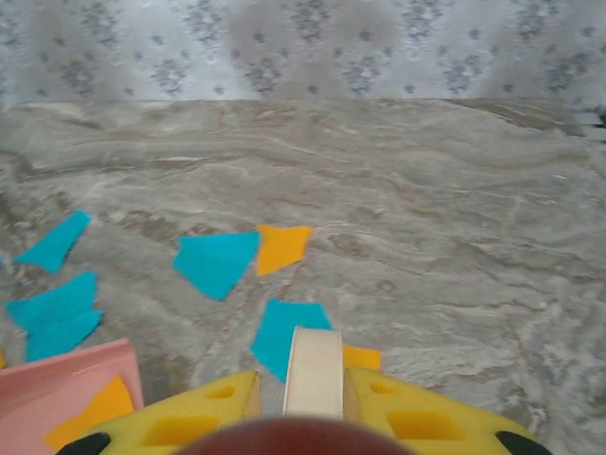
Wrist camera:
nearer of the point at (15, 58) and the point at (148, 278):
the point at (148, 278)
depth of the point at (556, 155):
43 centimeters
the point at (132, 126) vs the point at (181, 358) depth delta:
18 centimeters
